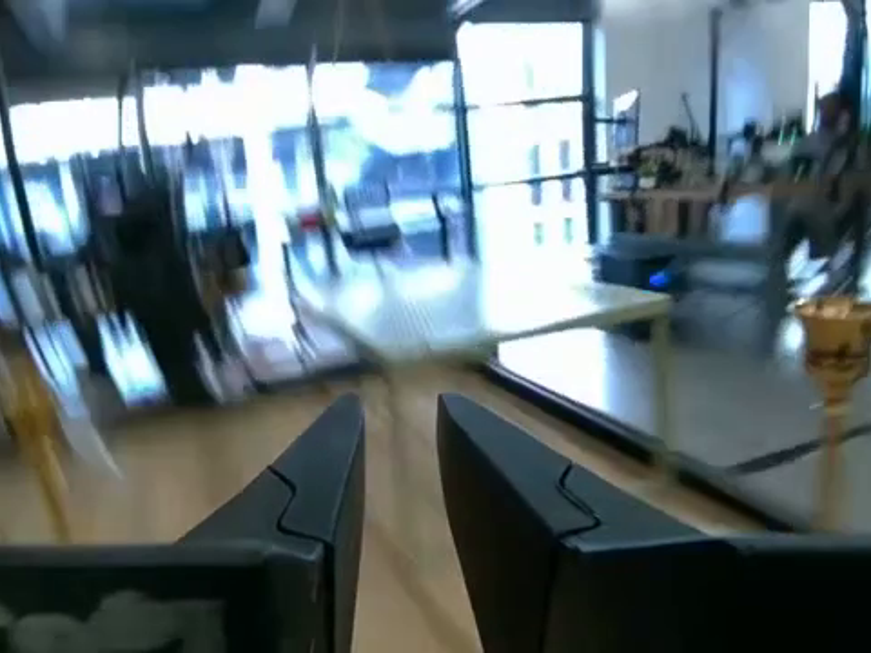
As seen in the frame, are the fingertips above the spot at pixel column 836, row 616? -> Yes.
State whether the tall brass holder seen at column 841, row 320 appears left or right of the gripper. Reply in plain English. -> From the hand's current position, the tall brass holder seen at column 841, row 320 is to the right.
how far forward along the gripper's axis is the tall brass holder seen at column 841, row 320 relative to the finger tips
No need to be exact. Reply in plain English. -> The approach-axis offset between the TCP and the tall brass holder seen at column 841, row 320 is 12 cm.
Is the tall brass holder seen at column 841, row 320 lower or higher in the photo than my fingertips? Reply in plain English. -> In the photo, the tall brass holder seen at column 841, row 320 appears higher than the fingertips.
